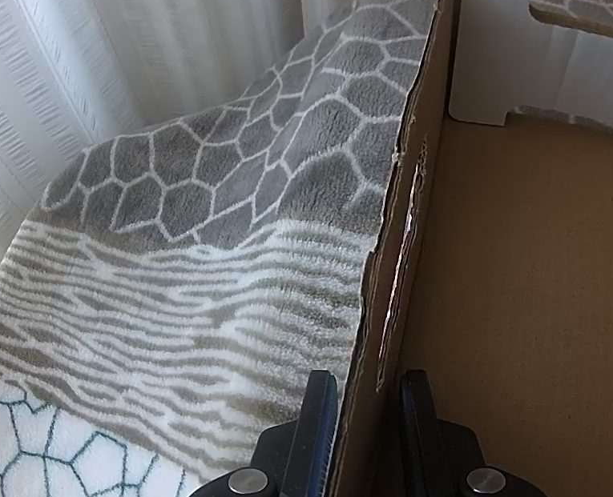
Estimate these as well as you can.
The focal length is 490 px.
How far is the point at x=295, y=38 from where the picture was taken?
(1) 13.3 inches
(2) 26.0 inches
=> (1)
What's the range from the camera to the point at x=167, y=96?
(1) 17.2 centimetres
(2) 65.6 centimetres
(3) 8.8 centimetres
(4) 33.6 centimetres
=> (4)
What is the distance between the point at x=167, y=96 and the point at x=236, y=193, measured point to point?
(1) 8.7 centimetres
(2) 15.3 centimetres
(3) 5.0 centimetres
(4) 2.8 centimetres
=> (2)
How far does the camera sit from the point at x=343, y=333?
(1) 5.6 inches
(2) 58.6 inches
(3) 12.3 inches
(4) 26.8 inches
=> (1)
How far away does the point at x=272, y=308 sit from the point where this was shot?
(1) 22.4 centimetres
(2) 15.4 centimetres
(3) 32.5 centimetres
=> (2)
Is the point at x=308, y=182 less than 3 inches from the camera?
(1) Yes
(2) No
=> (2)
